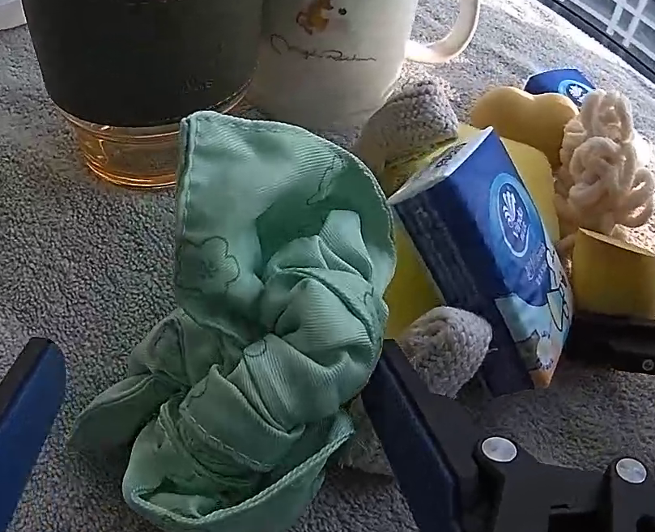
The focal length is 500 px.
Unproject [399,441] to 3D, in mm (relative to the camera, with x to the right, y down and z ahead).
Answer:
(16, 35, 96)

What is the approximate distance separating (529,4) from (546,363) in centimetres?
38.5

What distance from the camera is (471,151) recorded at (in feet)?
0.483

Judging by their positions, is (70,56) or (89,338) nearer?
(70,56)

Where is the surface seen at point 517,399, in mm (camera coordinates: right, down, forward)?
(72, 49, 170)

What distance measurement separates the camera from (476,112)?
0.773ft

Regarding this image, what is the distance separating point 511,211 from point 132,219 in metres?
0.138

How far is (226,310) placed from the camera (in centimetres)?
10.1

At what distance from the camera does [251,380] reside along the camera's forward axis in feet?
0.314

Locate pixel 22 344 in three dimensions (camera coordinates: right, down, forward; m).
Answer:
(-0.100, 0.029, 0.143)

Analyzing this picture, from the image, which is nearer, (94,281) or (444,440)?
(444,440)

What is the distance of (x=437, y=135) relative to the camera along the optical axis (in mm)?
175

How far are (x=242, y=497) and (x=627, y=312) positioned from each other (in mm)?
146

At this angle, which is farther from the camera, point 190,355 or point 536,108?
point 536,108

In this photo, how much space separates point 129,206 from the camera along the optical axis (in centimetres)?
18.6

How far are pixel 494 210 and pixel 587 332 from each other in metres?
0.069

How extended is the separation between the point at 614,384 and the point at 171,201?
0.658 feet

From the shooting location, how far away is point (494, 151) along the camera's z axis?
0.155 m

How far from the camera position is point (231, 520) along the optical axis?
0.302 feet

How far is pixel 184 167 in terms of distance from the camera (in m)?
0.090

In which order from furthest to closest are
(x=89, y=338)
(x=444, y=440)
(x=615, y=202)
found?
(x=615, y=202), (x=89, y=338), (x=444, y=440)

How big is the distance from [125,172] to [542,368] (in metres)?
0.166

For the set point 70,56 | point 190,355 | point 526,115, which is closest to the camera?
point 190,355
